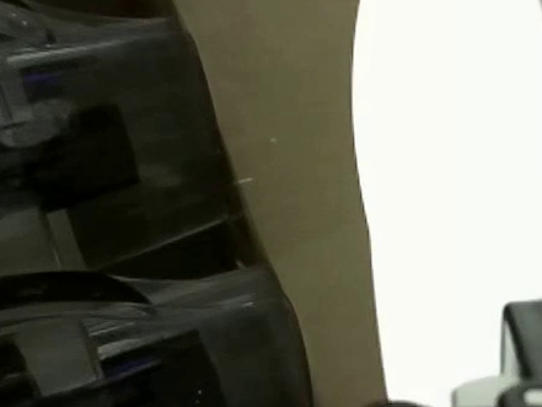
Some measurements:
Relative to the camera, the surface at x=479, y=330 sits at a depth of 22.1 cm.
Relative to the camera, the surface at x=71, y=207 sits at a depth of 63.6 cm.
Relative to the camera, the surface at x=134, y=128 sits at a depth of 63.6 cm.
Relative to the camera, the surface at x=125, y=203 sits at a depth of 64.6 cm.
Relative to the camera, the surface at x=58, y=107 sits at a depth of 62.1 cm.
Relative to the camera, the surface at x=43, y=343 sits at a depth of 56.0 cm.
